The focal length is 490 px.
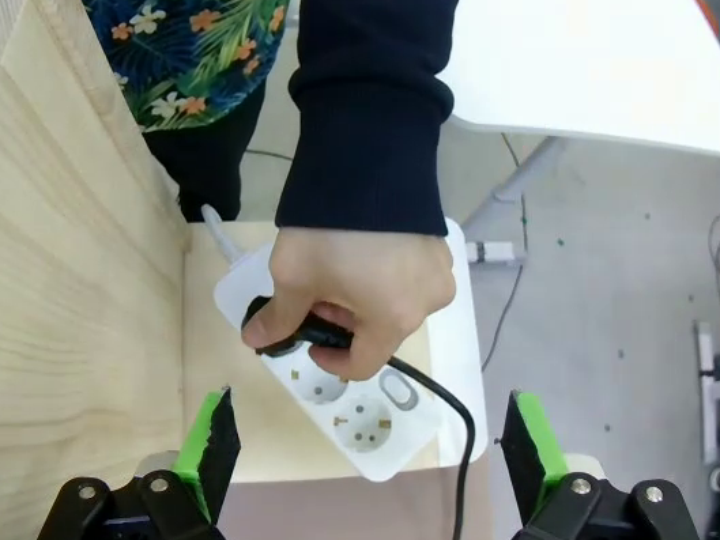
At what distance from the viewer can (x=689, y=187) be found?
1707mm

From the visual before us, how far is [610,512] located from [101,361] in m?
0.19

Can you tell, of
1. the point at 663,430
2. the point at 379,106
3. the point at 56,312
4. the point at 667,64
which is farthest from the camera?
the point at 663,430

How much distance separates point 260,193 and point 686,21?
45.80 inches

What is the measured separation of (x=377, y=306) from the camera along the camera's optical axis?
0.21m

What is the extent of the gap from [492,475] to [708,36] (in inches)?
47.43

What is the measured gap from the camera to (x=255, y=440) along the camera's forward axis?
0.34 meters

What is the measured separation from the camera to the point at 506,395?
135.5 cm

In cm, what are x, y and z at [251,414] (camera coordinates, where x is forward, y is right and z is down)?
(34.4, -7.9, 10.5)

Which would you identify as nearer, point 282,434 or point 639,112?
point 282,434

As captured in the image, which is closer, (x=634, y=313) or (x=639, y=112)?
(x=639, y=112)

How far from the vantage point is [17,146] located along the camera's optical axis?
0.11 m

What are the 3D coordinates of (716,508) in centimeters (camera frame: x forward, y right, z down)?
(134.2, 133.4, 88.7)

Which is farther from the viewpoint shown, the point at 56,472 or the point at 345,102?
the point at 345,102

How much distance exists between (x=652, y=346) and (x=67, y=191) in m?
1.75

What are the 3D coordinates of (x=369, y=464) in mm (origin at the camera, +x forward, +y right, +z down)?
(307, 7, 127)

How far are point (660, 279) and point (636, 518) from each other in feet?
5.88

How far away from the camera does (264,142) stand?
144.3cm

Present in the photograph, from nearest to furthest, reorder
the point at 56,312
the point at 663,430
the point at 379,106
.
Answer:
the point at 56,312, the point at 379,106, the point at 663,430

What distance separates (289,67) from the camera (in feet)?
5.04

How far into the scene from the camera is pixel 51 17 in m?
0.12

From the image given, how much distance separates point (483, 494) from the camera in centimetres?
39.9

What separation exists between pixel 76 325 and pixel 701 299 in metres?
1.99
